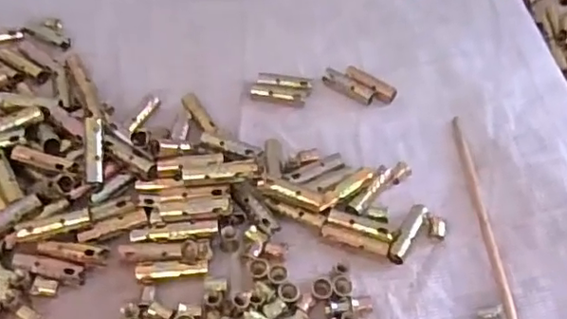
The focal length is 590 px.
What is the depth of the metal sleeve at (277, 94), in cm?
41.8
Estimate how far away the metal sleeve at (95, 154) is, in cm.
36.5
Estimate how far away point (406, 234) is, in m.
0.35
